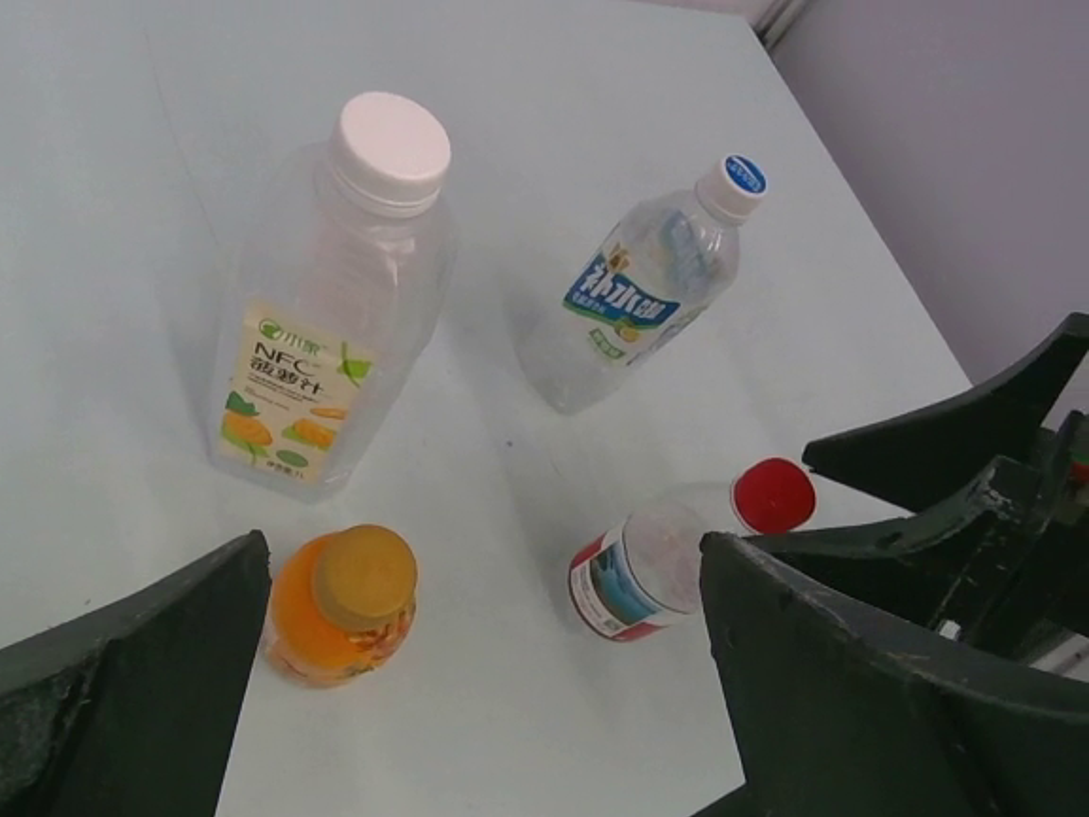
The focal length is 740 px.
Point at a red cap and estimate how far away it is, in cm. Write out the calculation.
Location: (772, 496)
Opposite edges: (738, 515), (807, 480)
Size in pixels = √((807 − 738)² + (515 − 480)²) = 77 px
True size ≈ 3.4 cm
Distance from the camera = focal length × true size / size in pixels = 740 × 3.4 / 77 = 32.7 cm
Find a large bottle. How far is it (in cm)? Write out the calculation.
Location: (343, 265)
Opposite edges: (237, 259), (433, 324)
Size in pixels = √((433 − 237)² + (324 − 259)²) = 206 px
True size ≈ 7.7 cm
Distance from the camera = focal length × true size / size in pixels = 740 × 7.7 / 206 = 27.7 cm
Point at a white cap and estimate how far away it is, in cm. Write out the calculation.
Location: (390, 146)
Opposite edges: (333, 132), (443, 177)
Size in pixels = √((443 − 333)² + (177 − 132)²) = 119 px
True size ≈ 3.8 cm
Distance from the camera = focal length × true size / size in pixels = 740 × 3.8 / 119 = 23.6 cm
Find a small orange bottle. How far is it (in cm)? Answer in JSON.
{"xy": [343, 600], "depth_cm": 28.2}
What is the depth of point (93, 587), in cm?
35.4
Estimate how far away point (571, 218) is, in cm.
59.1
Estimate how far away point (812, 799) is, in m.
0.10
